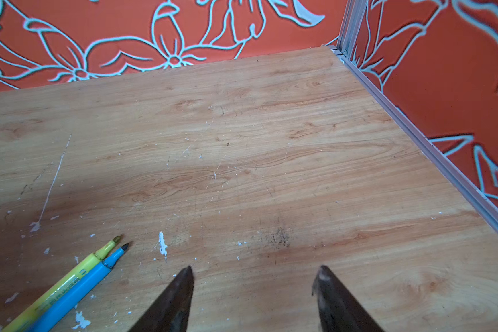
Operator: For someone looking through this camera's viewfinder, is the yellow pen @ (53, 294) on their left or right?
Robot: left
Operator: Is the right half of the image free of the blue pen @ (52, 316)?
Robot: yes
